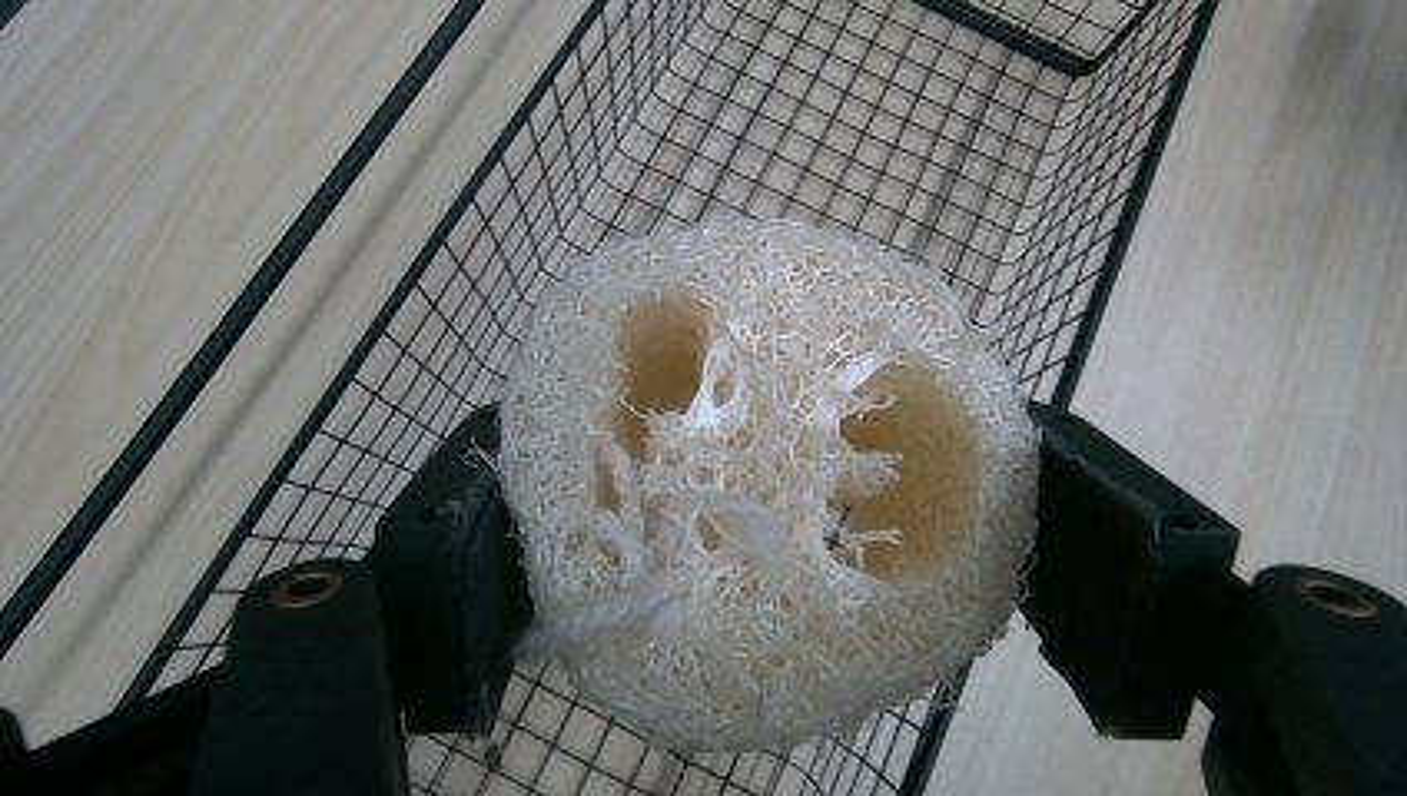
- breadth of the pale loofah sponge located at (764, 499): 5.3 centimeters
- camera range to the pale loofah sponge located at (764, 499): 6.7 centimeters
